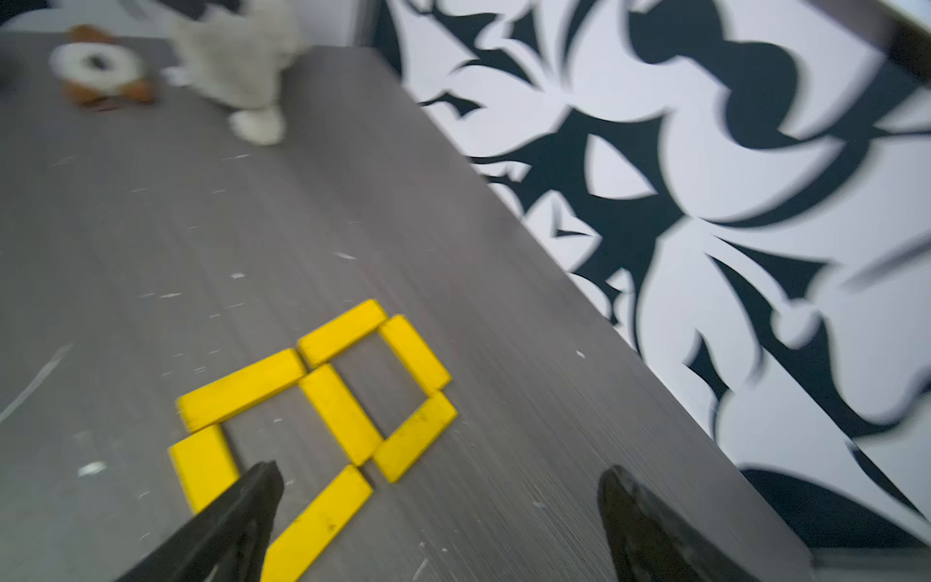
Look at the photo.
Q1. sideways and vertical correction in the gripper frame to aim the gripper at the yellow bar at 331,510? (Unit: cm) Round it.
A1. Move 10 centimeters left and 17 centimeters down.

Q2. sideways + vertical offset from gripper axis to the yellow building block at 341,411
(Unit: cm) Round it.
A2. Go 10 centimeters left and 13 centimeters down.

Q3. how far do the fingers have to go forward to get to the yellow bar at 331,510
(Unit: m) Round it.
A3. 0.10 meters.

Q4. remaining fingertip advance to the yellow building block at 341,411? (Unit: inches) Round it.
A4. Close to 6 inches.

